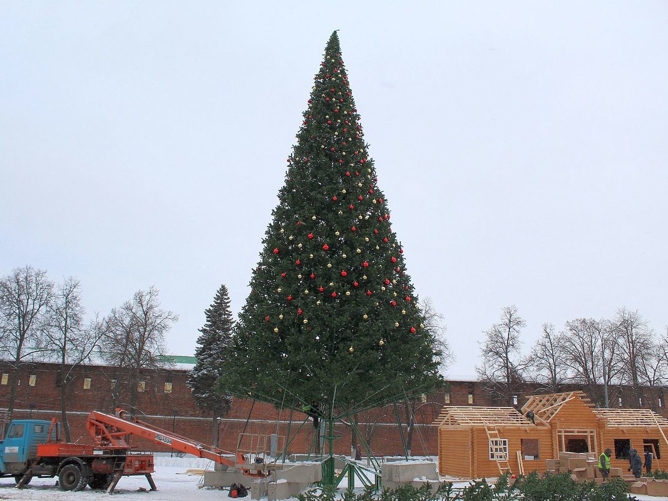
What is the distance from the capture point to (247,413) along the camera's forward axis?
4648 cm

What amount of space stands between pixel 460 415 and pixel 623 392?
3076 centimetres

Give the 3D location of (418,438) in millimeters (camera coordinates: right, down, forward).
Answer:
(7267, 16137, 48167)

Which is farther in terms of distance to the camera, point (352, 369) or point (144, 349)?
point (144, 349)

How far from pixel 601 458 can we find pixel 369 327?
14222mm

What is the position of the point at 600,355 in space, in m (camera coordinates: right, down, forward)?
(22.88, 9.02, 48.41)

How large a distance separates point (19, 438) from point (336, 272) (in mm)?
13151

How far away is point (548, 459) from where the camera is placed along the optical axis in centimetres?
2665

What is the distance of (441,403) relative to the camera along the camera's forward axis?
50334 millimetres

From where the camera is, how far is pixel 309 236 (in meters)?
15.7

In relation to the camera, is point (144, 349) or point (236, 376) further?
point (144, 349)

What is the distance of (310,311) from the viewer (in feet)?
49.1

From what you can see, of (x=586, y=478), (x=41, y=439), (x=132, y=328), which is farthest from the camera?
(x=132, y=328)

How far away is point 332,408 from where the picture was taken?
14.6m

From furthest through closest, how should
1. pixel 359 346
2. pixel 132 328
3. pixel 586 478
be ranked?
pixel 132 328
pixel 586 478
pixel 359 346

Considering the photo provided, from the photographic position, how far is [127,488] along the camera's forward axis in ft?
61.3

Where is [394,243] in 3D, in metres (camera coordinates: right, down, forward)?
(1.82, -0.20, 16.78)

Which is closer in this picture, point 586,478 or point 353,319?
point 353,319

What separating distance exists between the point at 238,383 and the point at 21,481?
29.1ft

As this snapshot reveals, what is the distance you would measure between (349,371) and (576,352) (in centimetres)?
3815

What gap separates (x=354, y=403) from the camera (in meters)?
16.3

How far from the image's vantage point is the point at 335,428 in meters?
44.8

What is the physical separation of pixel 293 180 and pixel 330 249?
8.28ft
